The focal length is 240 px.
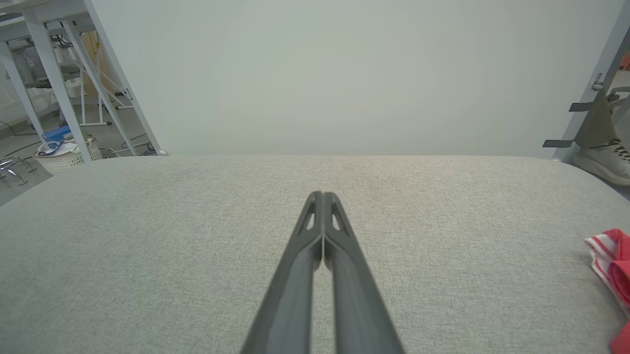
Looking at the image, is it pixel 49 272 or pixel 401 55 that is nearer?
pixel 49 272

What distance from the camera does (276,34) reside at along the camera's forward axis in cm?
55.3

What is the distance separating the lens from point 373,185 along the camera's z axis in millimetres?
354

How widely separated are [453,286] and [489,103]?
0.510m

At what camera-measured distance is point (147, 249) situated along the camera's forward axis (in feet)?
0.940

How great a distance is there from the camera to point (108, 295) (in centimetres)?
24.1

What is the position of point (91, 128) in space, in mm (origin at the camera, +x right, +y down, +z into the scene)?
(-1959, -421, 2051)

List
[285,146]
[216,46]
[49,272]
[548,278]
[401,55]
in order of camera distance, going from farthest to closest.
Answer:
[285,146] → [216,46] → [401,55] → [49,272] → [548,278]

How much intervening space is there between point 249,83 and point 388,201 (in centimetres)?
49.8

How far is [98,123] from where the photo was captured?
2077 mm

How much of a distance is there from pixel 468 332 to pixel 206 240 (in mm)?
275

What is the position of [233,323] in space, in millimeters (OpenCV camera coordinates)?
(-71, 129, 209)

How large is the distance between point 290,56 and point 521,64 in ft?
1.653

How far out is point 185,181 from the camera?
410mm

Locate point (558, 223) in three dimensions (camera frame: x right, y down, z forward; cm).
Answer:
(28.5, 5.6, 27.0)

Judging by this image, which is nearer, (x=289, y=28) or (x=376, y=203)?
(x=376, y=203)

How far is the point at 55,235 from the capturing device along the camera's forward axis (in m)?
0.325

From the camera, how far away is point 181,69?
651 mm

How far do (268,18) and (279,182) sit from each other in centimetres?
40.0

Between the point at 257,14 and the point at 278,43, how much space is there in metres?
0.073

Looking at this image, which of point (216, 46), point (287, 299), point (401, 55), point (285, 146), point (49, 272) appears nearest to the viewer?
point (287, 299)

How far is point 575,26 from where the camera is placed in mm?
435

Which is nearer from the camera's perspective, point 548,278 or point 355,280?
point 355,280
